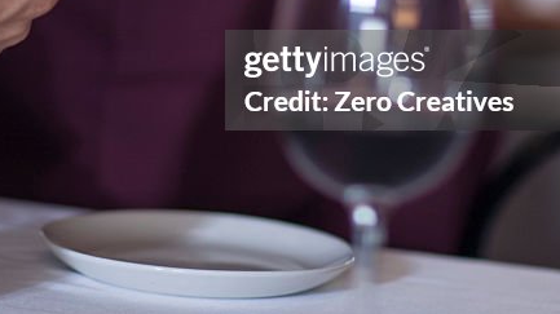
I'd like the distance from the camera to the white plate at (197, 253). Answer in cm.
117.4 centimetres
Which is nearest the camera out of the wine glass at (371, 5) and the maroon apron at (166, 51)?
the wine glass
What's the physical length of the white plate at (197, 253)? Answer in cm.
16.9 centimetres
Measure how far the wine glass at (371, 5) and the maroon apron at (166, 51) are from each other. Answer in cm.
56.3 centimetres
